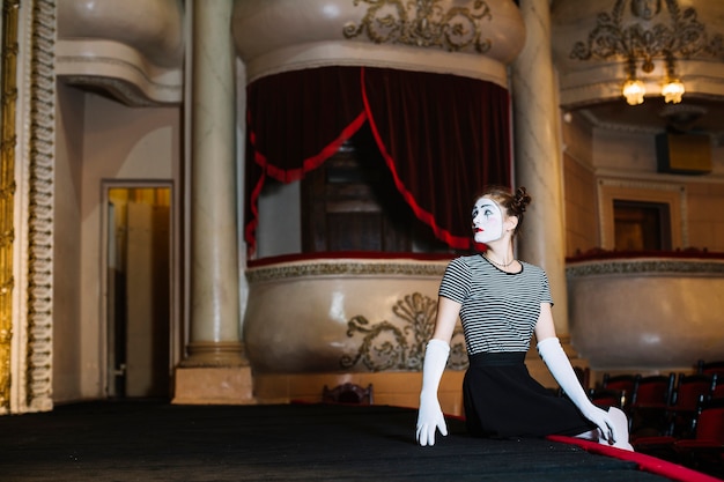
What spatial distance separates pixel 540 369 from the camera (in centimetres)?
827

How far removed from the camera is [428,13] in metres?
8.12

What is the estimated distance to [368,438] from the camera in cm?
391

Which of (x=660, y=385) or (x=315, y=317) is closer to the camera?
(x=660, y=385)

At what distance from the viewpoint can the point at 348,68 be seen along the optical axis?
8.03m

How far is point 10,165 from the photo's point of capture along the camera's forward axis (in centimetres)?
724

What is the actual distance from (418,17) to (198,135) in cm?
209

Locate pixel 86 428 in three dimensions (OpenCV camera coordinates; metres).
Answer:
(-1.44, 0.98, 5.12)

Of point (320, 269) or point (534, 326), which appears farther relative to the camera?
point (320, 269)

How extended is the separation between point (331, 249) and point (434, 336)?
5.37 metres

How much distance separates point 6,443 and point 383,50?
16.0 feet

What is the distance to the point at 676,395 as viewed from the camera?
247 inches

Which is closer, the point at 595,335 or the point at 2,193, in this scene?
the point at 2,193

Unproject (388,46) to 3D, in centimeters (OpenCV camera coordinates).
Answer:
(22, -162, 818)

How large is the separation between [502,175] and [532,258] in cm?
80

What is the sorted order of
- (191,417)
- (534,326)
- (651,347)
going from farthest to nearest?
(651,347) > (191,417) > (534,326)

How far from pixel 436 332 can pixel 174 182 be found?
20.0 feet

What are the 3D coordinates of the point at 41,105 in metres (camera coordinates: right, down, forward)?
(-2.48, -1.04, 7.58)

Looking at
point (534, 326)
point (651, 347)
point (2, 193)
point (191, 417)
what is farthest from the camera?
point (651, 347)

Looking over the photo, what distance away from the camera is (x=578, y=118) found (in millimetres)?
9969

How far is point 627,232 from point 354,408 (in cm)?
544

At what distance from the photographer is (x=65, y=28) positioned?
810 cm

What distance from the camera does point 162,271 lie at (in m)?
10.4
